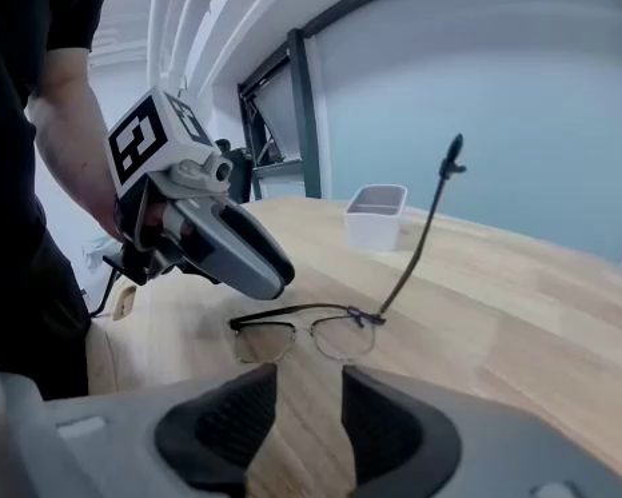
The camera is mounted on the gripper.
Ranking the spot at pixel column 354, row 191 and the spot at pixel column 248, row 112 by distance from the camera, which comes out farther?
the spot at pixel column 248, row 112
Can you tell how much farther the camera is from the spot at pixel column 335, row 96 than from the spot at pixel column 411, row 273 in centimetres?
81.4 cm
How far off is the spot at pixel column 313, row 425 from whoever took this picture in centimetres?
10.0 cm
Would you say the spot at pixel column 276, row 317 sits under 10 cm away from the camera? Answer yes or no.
no
